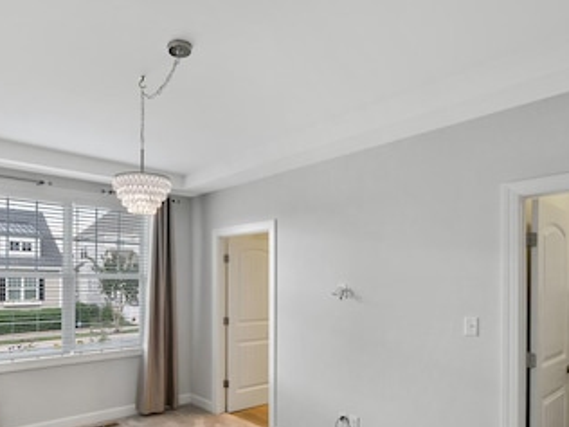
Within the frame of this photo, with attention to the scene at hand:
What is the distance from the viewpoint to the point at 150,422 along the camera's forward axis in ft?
14.3

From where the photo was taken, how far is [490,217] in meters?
3.00

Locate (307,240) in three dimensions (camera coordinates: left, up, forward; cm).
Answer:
(-16, -27, 409)

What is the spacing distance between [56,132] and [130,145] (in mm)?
618

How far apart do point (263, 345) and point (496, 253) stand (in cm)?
319

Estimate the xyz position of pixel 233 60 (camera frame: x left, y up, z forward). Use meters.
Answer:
(0.31, 0.81, 2.64)

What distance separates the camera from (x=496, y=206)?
2.99 metres

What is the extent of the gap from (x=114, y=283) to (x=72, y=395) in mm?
1245

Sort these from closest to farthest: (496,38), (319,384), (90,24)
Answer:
(90,24), (496,38), (319,384)

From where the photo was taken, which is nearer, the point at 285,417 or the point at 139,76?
the point at 139,76

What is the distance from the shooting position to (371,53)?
2.66 m

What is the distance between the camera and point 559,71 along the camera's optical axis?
2.69 m

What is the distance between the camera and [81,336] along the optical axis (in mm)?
4397

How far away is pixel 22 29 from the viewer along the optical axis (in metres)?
2.18

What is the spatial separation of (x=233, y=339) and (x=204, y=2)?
150 inches

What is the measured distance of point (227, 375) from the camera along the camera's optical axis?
4.98 meters

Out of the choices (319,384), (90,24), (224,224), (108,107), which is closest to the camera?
(90,24)

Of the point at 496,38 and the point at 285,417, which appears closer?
the point at 496,38

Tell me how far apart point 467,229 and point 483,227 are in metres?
0.10

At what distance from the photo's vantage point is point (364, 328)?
3547mm

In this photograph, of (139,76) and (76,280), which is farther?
(76,280)

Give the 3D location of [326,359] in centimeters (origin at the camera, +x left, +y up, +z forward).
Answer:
(-33, -125, 378)

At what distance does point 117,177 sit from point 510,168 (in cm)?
233
